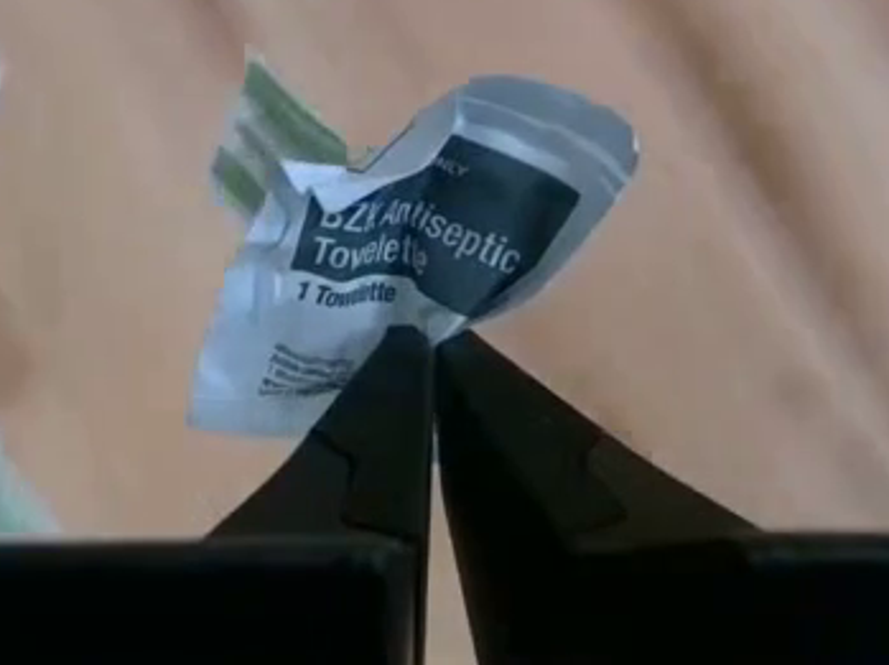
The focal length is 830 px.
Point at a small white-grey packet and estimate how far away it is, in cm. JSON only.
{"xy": [416, 240], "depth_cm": 10.4}
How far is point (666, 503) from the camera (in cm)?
6.2
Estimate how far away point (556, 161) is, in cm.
9.9
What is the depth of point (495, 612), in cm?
7.5
